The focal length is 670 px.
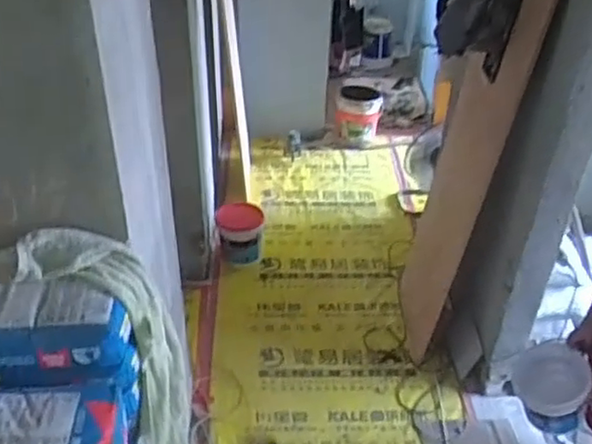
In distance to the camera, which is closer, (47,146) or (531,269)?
(47,146)

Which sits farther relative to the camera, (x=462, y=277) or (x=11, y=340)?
(x=462, y=277)

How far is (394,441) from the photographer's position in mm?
2565

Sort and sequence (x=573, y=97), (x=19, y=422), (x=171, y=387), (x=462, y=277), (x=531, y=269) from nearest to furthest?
(x=19, y=422)
(x=171, y=387)
(x=573, y=97)
(x=531, y=269)
(x=462, y=277)

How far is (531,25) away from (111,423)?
1712 mm

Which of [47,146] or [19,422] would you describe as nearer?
[19,422]

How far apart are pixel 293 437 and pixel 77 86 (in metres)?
1.74

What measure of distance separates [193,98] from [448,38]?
110.5 centimetres

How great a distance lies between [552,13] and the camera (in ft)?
6.58

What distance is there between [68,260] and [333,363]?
170.6 centimetres

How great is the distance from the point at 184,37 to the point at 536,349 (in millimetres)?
1802

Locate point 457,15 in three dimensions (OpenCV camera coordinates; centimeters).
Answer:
(53.4, -67.8, 226.0)

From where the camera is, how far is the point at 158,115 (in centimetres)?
187.5

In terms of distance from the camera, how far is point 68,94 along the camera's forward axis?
1.33 meters

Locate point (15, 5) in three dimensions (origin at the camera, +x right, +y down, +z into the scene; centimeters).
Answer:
(-50.8, -39.0, 124.1)

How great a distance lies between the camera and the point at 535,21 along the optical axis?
2093mm

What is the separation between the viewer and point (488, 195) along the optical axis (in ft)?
7.95

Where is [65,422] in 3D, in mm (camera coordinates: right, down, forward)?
(-437, 380, 1246)

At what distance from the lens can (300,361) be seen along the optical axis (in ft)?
9.57

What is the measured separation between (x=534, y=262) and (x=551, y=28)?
0.79 meters

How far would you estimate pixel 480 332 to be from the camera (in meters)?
2.69

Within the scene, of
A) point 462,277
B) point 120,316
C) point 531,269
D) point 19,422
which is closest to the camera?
point 19,422

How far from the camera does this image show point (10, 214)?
1494 mm
